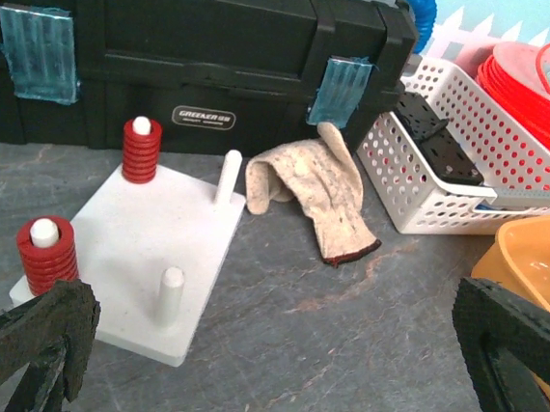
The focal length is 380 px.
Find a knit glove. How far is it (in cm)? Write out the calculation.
Pixel: (315, 171)
Endpoints: (282, 145), (338, 264)
Apparent size = sqrt((338 - 282)^2 + (264 - 145)^2) = 132 px
Actual size: about 12.1 cm
Depth = focal length * actual size / apparent size = 380 * 12.1 / 132 = 34.8 cm
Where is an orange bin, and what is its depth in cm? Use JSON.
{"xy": [532, 260], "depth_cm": 41.9}
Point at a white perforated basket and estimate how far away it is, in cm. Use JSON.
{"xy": [499, 139], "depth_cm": 49.8}
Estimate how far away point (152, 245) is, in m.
0.298
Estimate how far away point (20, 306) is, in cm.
7.8
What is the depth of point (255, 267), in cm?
32.3
